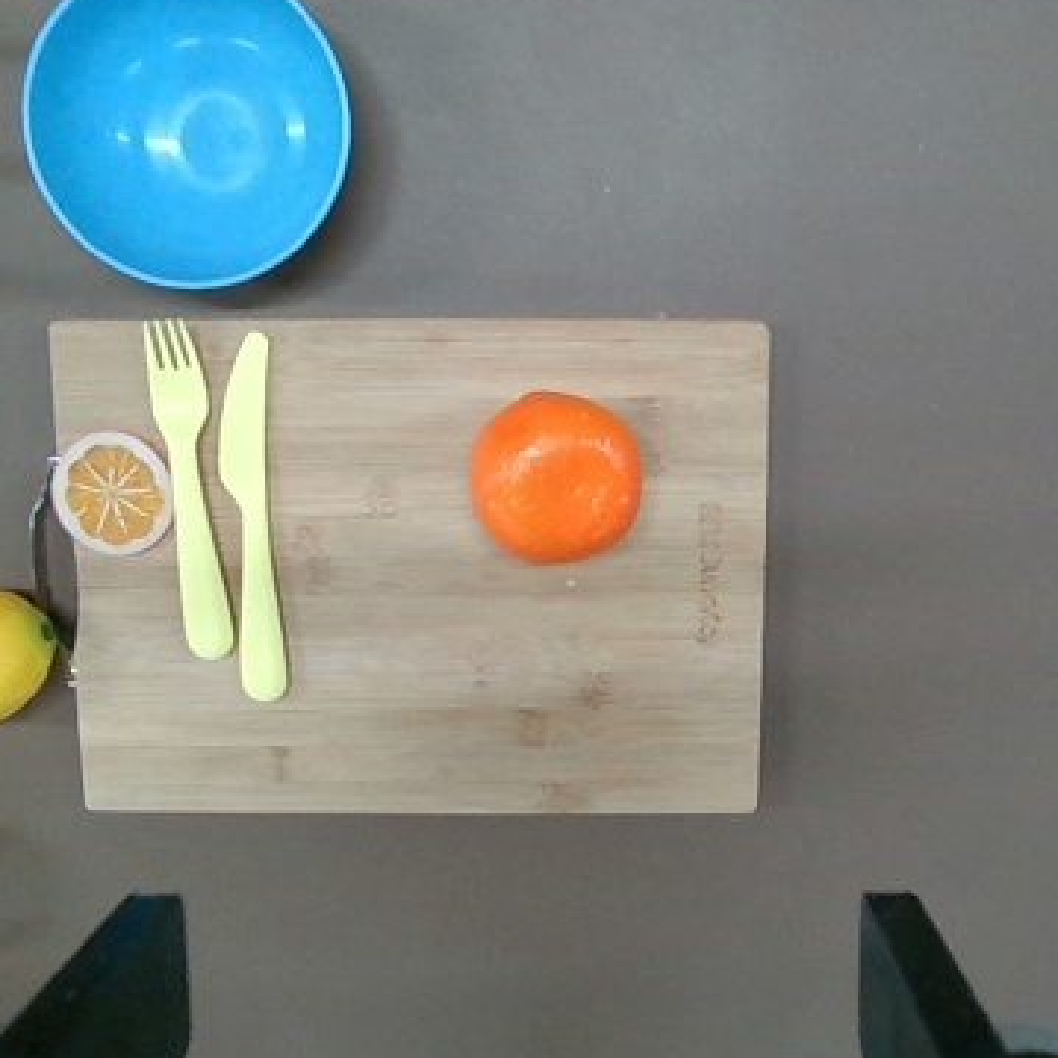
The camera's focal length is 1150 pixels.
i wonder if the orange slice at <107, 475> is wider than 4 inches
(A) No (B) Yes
A
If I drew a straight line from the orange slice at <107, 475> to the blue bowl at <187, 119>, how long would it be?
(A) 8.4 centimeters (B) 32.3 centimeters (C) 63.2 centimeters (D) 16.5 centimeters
D
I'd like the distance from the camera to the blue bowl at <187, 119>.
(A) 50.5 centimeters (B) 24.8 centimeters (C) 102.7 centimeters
A
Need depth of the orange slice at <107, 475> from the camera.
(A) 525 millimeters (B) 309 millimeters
A
